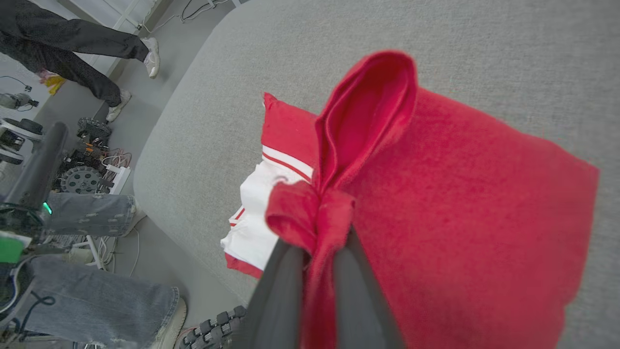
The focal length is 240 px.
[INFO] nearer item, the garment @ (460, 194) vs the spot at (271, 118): garment @ (460, 194)
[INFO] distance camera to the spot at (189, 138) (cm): 39.9
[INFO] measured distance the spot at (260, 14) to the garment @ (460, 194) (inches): 18.5
